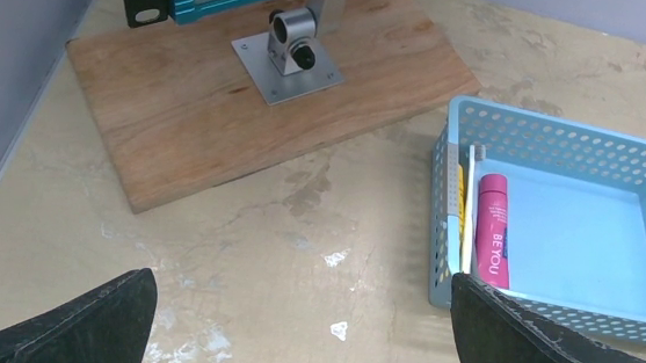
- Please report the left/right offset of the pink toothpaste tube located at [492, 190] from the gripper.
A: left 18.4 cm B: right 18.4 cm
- B
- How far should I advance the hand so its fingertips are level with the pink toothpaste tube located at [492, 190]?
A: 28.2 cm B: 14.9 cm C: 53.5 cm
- A
